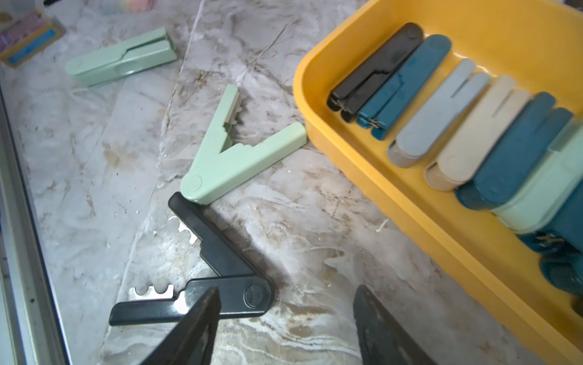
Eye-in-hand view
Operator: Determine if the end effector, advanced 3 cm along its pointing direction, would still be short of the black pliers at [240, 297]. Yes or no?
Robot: yes
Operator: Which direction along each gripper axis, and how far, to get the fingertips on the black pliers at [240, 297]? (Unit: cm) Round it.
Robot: 4 cm left, then 7 cm down, then 5 cm forward
